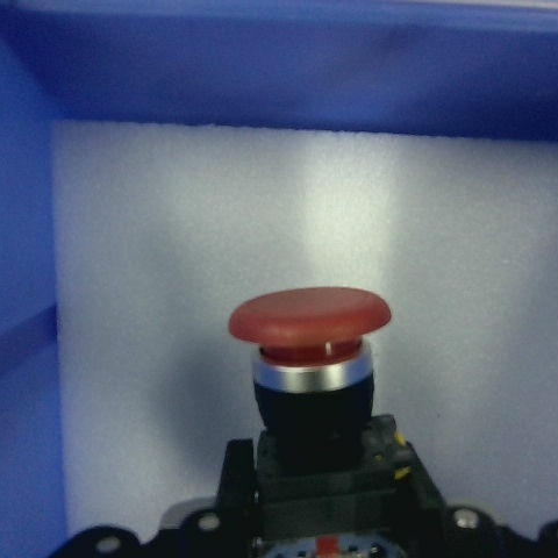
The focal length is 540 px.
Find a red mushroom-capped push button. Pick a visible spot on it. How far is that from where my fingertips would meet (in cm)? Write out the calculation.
Where the fingertips would meet: at (319, 473), depth ≈ 16.0 cm
Red mushroom-capped push button: at (299, 326), depth ≈ 13.2 cm
Ahead = object depth − fingertip depth = 13.2 − 16.0 = -2.8 cm
Right of the fingertips ≈ -0.7 cm
Down from the fingertips ≈ -4.6 cm
Distance = √(ahead² + right² + down²) = √((-2.8)² + (-0.7)² + (-4.6)²) = 5.4 cm
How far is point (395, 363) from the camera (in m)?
0.166
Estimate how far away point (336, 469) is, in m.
0.135
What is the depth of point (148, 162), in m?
0.156
